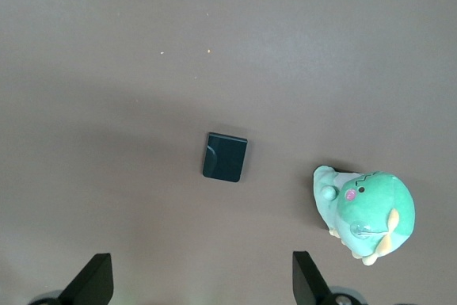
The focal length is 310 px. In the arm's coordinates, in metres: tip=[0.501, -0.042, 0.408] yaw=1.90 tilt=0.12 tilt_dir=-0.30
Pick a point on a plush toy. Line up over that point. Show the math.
Plush toy: at (366, 210)
Spot straight below the gripper: (230, 131)
Offset right in the image ~ 0.188 m
Offset up in the image ~ -0.081 m
Image right, in the arm's axes = (cos(yaw), sin(yaw)) = (cos(1.90), sin(1.90)) = (-0.323, 0.946)
Image up, in the arm's axes = (-sin(yaw), cos(yaw)) = (-0.946, -0.323)
Move = offset right * image right + offset up * image up = 0.188 * (-0.323, 0.946) + (-0.081) * (-0.946, -0.323) = (0.016, 0.204) m
Target = tip + move = (0.501, -0.042) + (0.016, 0.204) = (0.517, 0.162) m
Distance to move = sqrt(0.016**2 + 0.204**2) = 0.205 m
Lined up before the move (within 0.02 m)? 0.205 >= 0.02, so no
